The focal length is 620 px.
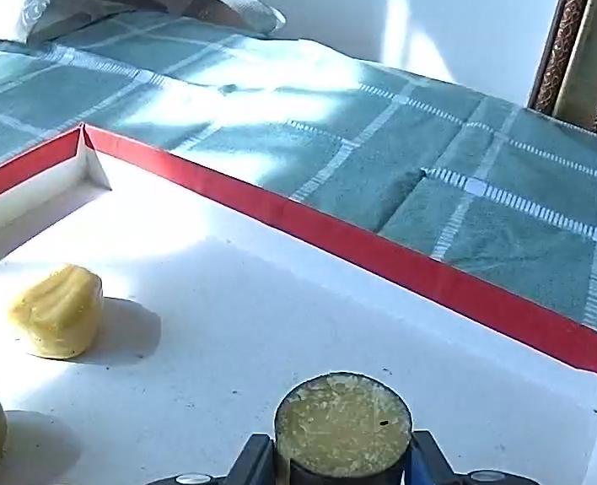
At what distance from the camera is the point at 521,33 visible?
25.18 inches

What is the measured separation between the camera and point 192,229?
1.063 feet

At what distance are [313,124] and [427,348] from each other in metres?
0.228

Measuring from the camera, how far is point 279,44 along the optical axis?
0.581 m

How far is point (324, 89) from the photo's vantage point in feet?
1.661

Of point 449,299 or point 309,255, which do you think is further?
point 309,255

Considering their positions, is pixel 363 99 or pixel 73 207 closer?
pixel 73 207

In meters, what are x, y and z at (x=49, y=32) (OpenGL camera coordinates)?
(-0.231, 0.197, -0.531)

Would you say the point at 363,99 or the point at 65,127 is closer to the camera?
the point at 65,127

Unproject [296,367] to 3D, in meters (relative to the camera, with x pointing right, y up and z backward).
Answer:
(-0.001, -0.051, -0.256)

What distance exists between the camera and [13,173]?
0.311 metres

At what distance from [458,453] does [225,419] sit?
0.091m

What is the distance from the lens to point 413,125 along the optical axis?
0.473m

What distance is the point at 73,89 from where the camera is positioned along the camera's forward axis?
1.520ft

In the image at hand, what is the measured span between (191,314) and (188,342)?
0.057 feet

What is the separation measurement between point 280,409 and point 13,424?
138 mm

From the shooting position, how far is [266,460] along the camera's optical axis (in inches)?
4.79
